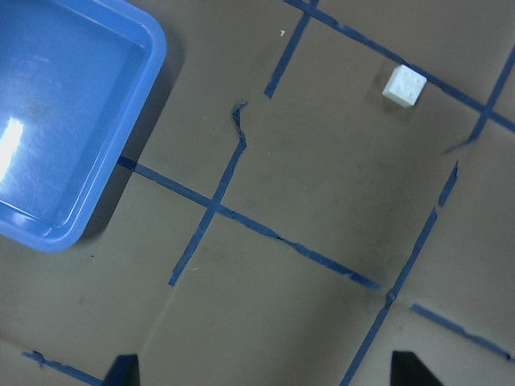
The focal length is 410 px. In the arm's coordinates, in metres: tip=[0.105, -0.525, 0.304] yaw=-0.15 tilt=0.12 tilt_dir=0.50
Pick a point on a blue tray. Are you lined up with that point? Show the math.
Blue tray: at (51, 77)
Spot straight below the gripper: (218, 258)
Gap right in the picture ≈ -0.171 m
Gap up in the picture ≈ 0.198 m
Picture right, in the arm's axes = (cos(yaw), sin(yaw)) = (cos(-0.15), sin(-0.15)) = (0.989, -0.149)
Picture up, in the arm's axes = (-sin(yaw), cos(yaw)) = (0.149, 0.989)
Move = gap right * picture right + gap up * picture up = -0.171 * (0.989, -0.149) + 0.198 * (0.149, 0.989) = (-0.140, 0.221) m
New position = tip + move = (0.105, -0.525) + (-0.140, 0.221) = (-0.035, -0.304) m
Length of the move = sqrt((-0.140)^2 + 0.221^2) = 0.262 m
Lined up (within 0.02 m)? 0.262 >= 0.02, so no
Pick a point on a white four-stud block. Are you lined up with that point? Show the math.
White four-stud block: at (405, 84)
Spot straight below the gripper: (218, 258)
Gap right in the picture ≈ 0.203 m
Gap up in the picture ≈ 0.186 m
Picture right, in the arm's axes = (cos(yaw), sin(yaw)) = (cos(-0.15), sin(-0.15)) = (0.989, -0.149)
Picture up, in the arm's axes = (-sin(yaw), cos(yaw)) = (0.149, 0.989)
Move = gap right * picture right + gap up * picture up = 0.203 * (0.989, -0.149) + 0.186 * (0.149, 0.989) = (0.228, 0.154) m
New position = tip + move = (0.105, -0.525) + (0.228, 0.154) = (0.333, -0.371) m
Length of the move = sqrt(0.228^2 + 0.154^2) = 0.275 m
Lined up (within 0.02 m)? 0.275 >= 0.02, so no
